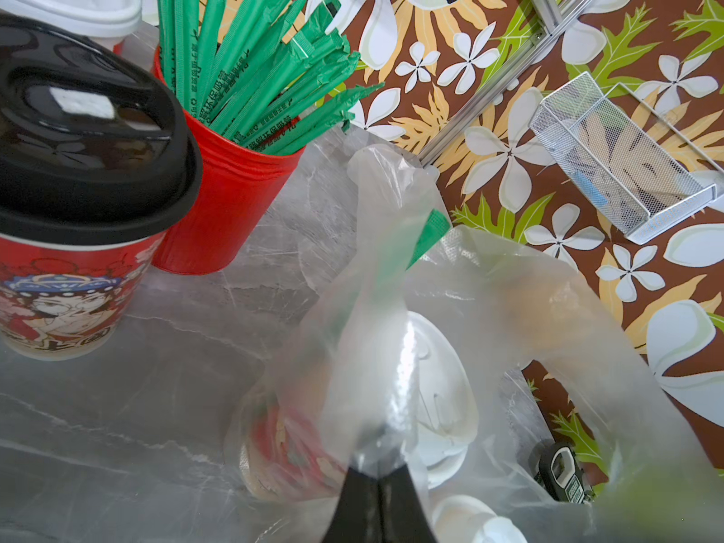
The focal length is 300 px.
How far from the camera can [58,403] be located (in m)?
0.205

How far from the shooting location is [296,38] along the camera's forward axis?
218mm

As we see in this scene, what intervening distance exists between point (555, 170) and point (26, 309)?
0.785 meters

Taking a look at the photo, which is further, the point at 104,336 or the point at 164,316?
the point at 164,316

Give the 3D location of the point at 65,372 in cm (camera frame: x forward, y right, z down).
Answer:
(21.4, -19.8, 6.3)

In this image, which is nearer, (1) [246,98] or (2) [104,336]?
(2) [104,336]

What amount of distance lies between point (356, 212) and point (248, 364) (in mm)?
305

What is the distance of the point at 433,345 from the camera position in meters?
0.176

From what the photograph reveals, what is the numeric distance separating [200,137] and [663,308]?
0.706 meters

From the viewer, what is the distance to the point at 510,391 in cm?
56.2

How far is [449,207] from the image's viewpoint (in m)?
0.834

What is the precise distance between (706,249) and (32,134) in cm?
75.3

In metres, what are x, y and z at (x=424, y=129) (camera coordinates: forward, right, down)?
(0.795, 0.167, -0.353)

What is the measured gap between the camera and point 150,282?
0.272 meters

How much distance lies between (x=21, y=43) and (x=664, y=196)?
75.6cm

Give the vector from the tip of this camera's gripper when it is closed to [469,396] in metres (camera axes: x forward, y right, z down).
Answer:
(0.078, 0.058, 0.018)

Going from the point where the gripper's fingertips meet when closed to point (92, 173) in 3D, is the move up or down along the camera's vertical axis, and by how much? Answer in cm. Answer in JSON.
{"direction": "up", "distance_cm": 8.0}

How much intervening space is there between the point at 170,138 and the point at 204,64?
121 mm

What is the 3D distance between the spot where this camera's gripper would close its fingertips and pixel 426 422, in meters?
0.058

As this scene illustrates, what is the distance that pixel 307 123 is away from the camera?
23.1 centimetres

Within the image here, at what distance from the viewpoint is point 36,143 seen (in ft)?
0.321

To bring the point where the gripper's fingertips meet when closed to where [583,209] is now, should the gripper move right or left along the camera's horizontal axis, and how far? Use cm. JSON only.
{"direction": "right", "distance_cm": 44.5}

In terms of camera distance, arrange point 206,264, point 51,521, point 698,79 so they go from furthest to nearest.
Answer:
point 698,79
point 206,264
point 51,521

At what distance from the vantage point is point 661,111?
511 mm

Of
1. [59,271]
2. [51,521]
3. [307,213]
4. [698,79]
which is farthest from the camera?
[698,79]

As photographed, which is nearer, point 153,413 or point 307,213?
point 153,413

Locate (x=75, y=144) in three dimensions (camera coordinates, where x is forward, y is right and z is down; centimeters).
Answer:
(10.5, -9.5, -4.0)
